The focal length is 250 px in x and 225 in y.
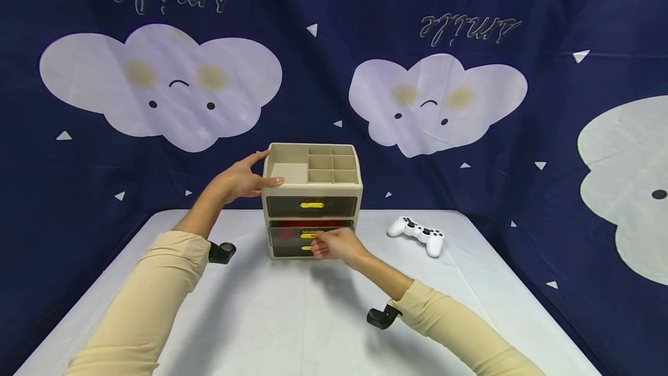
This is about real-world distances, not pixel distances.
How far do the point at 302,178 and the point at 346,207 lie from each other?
132mm

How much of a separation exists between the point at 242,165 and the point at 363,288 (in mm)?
404

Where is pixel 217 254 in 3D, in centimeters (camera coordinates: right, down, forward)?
(-16.5, 10.6, 35.4)

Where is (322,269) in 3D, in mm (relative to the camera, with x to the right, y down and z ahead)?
(-25, 222, 612)

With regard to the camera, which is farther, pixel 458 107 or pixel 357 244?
pixel 458 107

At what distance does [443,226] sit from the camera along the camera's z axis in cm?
77.5

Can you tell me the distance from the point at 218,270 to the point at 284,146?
37.3 cm

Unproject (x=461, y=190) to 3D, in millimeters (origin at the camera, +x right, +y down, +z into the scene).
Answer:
(403, 6, 766)

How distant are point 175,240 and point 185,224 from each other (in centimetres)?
3.5

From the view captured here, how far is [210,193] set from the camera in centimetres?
36.9

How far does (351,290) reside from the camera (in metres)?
0.566

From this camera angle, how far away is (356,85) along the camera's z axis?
574mm

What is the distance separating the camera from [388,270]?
1.333 ft

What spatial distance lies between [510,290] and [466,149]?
16.15 inches

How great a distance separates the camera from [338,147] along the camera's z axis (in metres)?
0.600

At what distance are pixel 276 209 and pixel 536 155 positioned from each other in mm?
610

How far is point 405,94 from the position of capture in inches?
23.98

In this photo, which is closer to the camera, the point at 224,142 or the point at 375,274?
the point at 375,274

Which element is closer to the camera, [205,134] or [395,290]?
[395,290]

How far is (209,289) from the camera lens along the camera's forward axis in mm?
549

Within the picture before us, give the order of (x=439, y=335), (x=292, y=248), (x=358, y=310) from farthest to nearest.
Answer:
(x=292, y=248) > (x=358, y=310) > (x=439, y=335)

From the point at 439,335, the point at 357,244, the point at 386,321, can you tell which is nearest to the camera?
the point at 439,335

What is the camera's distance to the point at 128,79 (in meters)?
0.537
